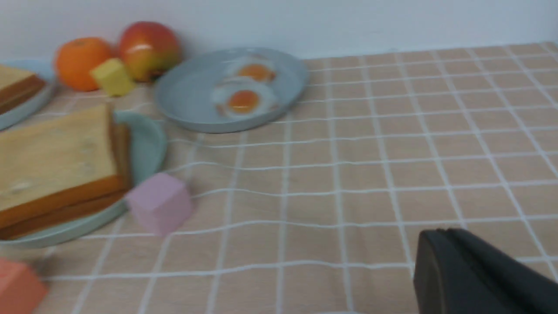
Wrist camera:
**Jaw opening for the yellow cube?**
around 0.038 meters

